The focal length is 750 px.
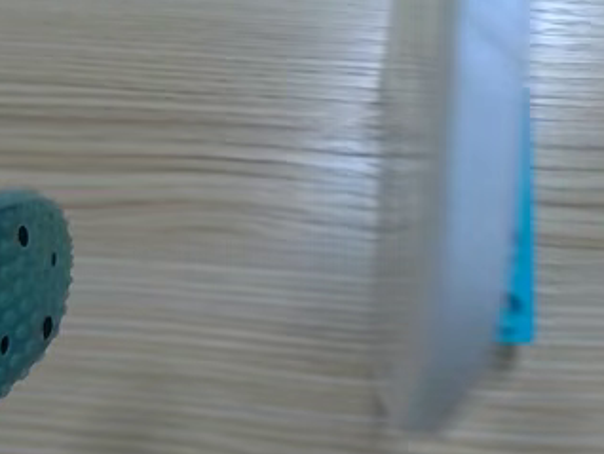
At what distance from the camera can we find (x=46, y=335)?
0.387 ft

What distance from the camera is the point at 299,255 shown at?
0.204m

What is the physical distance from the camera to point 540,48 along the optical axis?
0.691 ft

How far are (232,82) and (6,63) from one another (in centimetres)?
6.3

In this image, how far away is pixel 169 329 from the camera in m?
0.203

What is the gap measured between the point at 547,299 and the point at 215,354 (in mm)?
90

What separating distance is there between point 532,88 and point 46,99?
0.137 meters

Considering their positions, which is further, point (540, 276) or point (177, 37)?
point (177, 37)

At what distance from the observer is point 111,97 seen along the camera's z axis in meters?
0.217

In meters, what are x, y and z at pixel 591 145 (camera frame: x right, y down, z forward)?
(0.083, -0.023, 0.204)

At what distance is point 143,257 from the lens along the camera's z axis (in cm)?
20.7

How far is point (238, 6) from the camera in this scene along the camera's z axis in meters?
0.219

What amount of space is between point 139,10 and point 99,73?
2.2 centimetres

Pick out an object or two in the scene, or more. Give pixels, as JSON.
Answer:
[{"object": "card", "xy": [458, 95]}]

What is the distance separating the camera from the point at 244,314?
203mm

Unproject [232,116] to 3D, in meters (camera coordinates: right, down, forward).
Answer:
(-0.019, -0.031, 0.213)

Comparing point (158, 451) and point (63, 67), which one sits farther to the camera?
point (63, 67)
